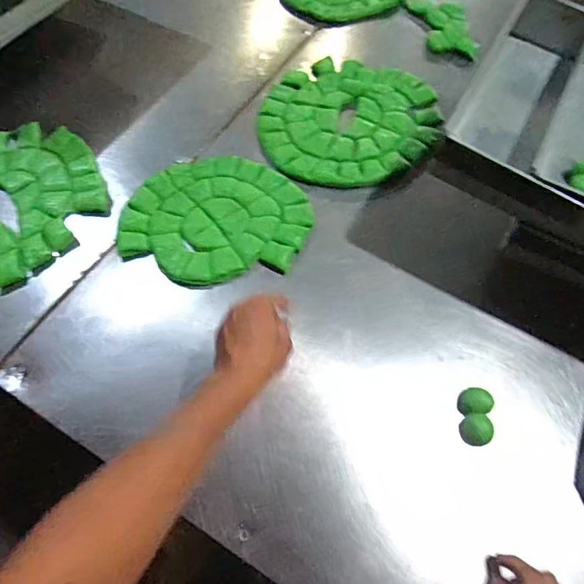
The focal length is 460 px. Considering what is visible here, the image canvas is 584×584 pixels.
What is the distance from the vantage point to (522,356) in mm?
597

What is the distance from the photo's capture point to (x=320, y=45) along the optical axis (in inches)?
36.55

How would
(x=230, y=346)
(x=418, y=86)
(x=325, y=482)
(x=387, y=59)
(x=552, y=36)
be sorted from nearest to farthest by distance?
(x=230, y=346) < (x=325, y=482) < (x=552, y=36) < (x=418, y=86) < (x=387, y=59)

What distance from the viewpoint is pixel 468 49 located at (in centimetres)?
88.9

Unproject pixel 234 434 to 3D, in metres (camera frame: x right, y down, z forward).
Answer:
(-0.068, 0.166, 0.535)

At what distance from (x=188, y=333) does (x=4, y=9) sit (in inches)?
21.69

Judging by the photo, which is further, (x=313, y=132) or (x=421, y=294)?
(x=313, y=132)

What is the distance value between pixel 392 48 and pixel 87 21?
57.3 cm

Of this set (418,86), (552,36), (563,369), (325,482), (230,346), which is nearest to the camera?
(230,346)

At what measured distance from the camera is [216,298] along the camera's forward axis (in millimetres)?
616

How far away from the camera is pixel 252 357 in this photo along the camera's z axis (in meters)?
0.446

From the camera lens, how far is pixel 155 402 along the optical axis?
1.797ft

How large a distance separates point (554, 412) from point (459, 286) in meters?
0.193

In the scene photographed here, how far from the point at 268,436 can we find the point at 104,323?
0.268 m

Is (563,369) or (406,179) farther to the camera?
(406,179)

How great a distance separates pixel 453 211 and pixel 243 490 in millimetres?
430

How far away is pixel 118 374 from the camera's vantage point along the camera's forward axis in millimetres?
573

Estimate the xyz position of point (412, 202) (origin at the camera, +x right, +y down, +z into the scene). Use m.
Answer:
(0.165, -0.122, 0.624)

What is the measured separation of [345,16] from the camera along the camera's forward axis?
3.124ft

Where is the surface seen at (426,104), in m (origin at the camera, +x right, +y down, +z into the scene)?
(0.235, -0.328, 0.803)

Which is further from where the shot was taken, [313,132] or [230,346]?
[313,132]

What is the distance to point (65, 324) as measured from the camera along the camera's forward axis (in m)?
0.616

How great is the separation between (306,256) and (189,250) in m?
0.167
